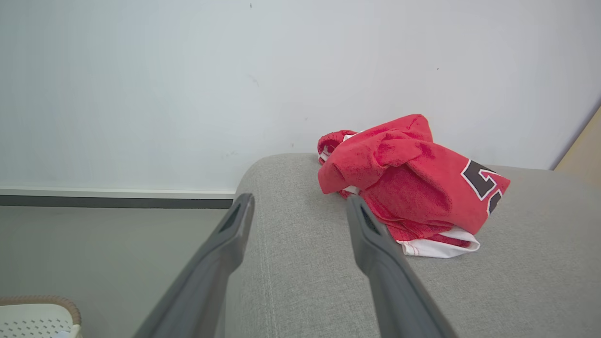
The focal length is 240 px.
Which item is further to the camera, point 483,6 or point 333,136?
point 483,6

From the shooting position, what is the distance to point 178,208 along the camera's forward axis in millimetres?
761

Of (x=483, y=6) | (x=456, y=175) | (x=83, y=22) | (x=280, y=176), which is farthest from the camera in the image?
(x=483, y=6)

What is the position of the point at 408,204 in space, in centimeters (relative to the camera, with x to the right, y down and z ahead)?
(12.3, 4.1, 26.4)

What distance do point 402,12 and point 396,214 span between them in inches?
22.67

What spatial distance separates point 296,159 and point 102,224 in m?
0.621

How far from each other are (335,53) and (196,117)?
0.406 metres

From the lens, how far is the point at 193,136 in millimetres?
661

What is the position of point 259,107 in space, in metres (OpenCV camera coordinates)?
(-0.114, -0.170, 0.660)

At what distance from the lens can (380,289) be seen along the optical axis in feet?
0.218

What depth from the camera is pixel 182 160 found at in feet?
2.261

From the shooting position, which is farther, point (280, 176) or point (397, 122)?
point (280, 176)

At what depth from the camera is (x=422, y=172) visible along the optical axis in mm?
244

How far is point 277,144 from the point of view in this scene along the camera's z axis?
2.377ft

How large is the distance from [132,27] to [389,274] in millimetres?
692

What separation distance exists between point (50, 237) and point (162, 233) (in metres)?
0.275

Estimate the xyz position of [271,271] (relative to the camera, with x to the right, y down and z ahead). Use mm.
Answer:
(-33, 115, 254)

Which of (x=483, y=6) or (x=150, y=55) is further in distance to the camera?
(x=483, y=6)

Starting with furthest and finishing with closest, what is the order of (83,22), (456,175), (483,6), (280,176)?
(483,6) → (83,22) → (280,176) → (456,175)

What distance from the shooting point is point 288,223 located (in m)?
0.305

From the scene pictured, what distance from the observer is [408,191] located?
10.23 inches

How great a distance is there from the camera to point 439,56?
2.242ft

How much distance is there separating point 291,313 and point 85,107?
699 millimetres
